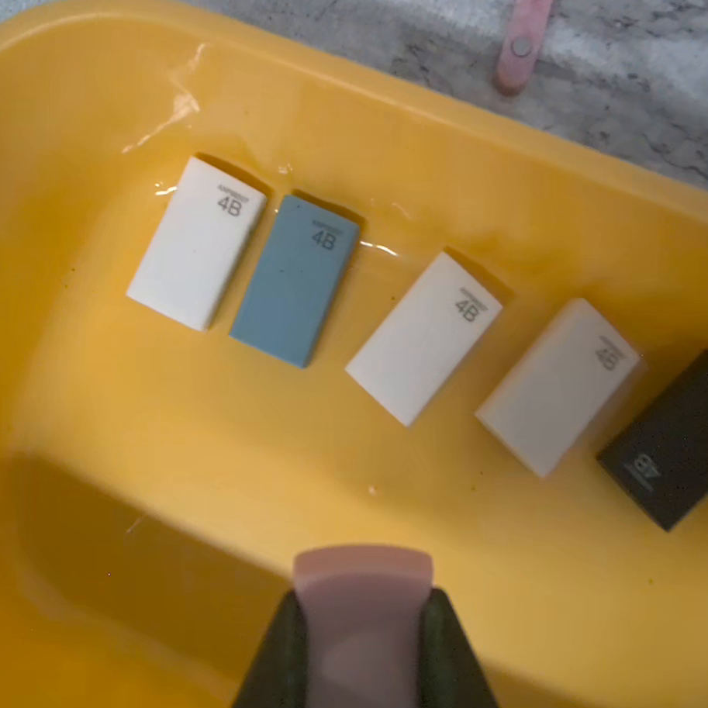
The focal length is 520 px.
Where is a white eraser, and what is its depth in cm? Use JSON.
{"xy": [412, 352], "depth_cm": 15.3}
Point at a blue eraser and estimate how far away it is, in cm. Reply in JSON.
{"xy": [309, 249], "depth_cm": 15.7}
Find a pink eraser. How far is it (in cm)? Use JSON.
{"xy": [360, 585], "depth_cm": 8.4}
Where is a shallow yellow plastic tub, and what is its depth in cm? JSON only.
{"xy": [39, 481], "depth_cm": 16.4}
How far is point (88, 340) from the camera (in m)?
0.17
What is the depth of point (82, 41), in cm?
11.6
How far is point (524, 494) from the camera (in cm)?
16.3
